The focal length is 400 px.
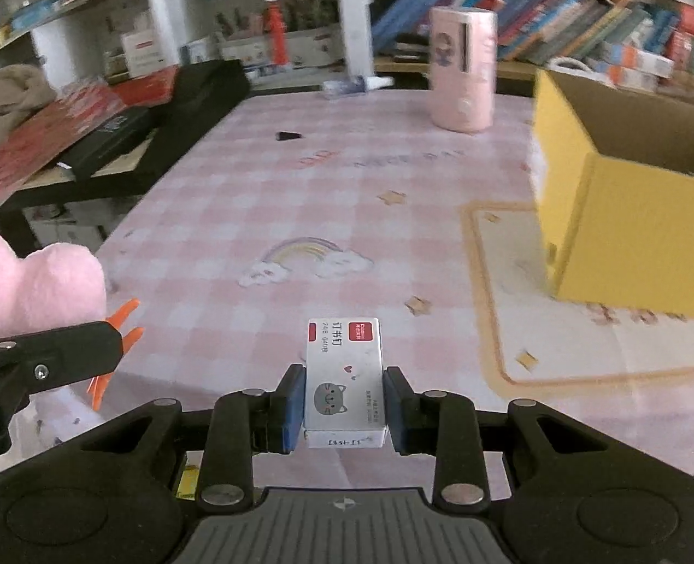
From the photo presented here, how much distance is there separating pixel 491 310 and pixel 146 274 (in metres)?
0.29

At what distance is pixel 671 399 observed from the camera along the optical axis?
7.81 inches

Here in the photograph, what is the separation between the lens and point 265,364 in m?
0.26

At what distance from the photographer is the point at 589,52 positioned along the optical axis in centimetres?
58.5

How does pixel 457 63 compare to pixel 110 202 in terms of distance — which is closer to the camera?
pixel 457 63

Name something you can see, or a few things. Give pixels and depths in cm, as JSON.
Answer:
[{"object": "pink cylinder", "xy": [463, 69], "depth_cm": 43.3}, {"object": "small spray bottle", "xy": [356, 84], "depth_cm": 61.4}, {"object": "small white box", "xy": [344, 381], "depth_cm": 13.3}, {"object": "open yellow cardboard box", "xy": [651, 200], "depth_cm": 19.6}, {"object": "plush toy", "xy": [13, 294], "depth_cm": 9.4}]

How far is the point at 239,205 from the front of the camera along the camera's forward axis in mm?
402

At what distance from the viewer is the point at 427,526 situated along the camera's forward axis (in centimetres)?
5.0

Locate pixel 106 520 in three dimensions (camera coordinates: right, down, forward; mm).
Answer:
(-35, 36, 45)

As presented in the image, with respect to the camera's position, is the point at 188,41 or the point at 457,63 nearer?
the point at 457,63

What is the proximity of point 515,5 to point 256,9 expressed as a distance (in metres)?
0.59

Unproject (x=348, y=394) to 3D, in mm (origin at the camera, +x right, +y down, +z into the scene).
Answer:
(0, 37, 130)

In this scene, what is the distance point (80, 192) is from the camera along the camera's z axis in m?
0.52

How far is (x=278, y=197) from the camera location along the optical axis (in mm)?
405

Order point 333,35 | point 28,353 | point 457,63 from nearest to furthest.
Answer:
1. point 28,353
2. point 457,63
3. point 333,35

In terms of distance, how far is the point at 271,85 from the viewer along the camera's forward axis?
0.73 metres

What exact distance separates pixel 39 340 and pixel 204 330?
194mm

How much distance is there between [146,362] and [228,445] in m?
0.23
